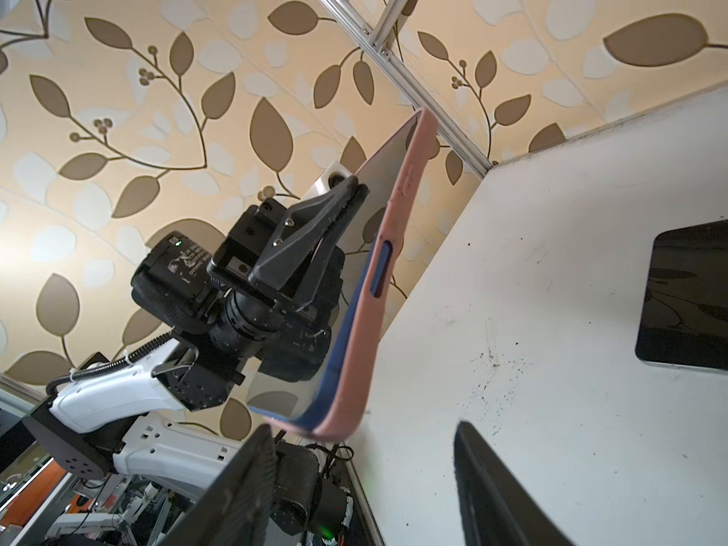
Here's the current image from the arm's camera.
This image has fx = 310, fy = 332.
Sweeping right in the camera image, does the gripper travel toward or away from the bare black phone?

toward

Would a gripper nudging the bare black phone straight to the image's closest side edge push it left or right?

right

